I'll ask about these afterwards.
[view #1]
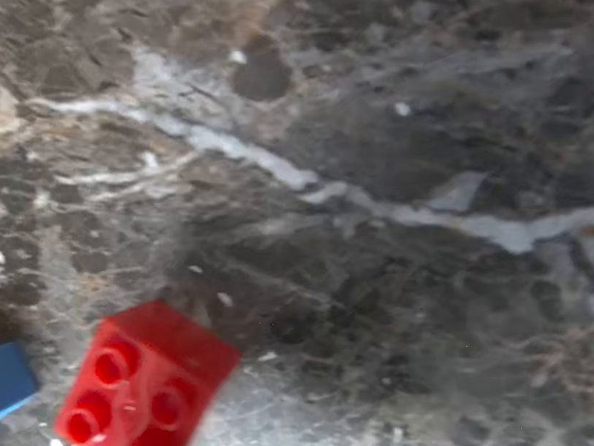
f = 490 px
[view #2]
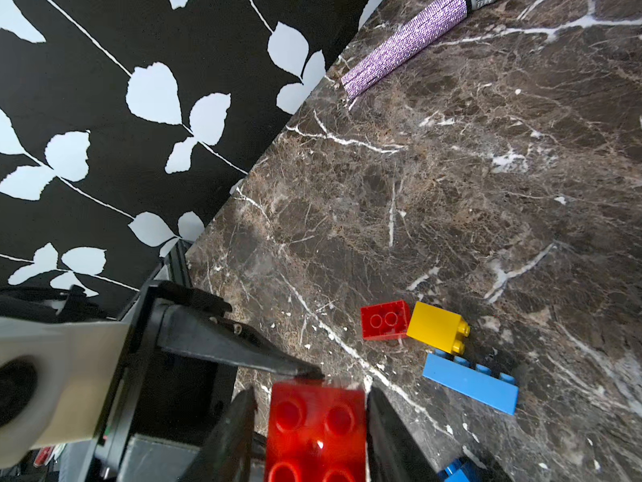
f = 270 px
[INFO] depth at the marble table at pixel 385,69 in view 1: 144 millimetres.
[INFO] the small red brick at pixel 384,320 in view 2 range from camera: 282 millimetres.
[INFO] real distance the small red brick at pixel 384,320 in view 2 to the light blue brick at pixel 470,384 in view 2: 88 millimetres.
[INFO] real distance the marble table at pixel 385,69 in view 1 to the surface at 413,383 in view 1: 78 millimetres.
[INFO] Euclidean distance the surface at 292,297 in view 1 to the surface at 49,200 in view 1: 83 millimetres.
